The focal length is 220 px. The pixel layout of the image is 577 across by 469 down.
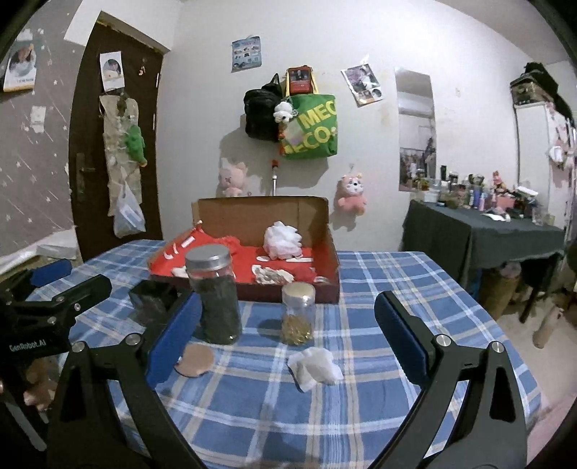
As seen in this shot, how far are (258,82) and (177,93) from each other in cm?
63.9

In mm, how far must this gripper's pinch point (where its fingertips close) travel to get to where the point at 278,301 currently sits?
240

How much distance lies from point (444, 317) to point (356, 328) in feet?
0.502

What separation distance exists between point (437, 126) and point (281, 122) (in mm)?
1087

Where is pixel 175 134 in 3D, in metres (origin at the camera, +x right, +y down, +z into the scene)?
(-0.827, -0.711, 1.395)

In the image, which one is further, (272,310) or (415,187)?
(415,187)

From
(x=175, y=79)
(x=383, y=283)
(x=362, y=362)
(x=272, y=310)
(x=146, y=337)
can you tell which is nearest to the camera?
(x=146, y=337)

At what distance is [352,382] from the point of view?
0.196 meters

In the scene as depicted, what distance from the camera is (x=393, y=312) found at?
8.6 cm

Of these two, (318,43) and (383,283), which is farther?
(318,43)

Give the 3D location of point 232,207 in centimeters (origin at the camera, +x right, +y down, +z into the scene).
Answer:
(-14.7, -6.1, 58.9)

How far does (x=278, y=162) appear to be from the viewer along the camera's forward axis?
1376 mm

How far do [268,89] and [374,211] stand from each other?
1037 millimetres

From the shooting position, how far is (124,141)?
104.4 centimetres

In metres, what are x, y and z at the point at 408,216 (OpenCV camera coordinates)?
(0.823, -0.092, 1.343)

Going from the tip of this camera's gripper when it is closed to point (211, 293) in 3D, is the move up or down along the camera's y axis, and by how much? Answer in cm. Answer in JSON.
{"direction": "down", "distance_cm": 3.6}

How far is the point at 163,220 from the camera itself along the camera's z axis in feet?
5.235

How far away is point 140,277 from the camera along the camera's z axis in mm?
418

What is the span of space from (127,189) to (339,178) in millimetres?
1314

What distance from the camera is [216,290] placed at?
0.789ft

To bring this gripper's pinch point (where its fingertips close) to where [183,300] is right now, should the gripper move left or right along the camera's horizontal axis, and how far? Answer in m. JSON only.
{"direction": "left", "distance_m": 0.050}

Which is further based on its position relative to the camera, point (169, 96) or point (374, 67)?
point (169, 96)

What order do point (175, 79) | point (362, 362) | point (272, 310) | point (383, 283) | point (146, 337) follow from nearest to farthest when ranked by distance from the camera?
point (146, 337)
point (362, 362)
point (272, 310)
point (383, 283)
point (175, 79)

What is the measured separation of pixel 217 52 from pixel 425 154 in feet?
5.403

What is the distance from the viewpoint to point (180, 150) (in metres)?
1.424

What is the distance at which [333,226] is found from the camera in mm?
1451

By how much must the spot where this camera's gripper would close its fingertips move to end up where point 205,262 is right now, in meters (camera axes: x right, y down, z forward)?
(-0.088, -0.002, 0.098)
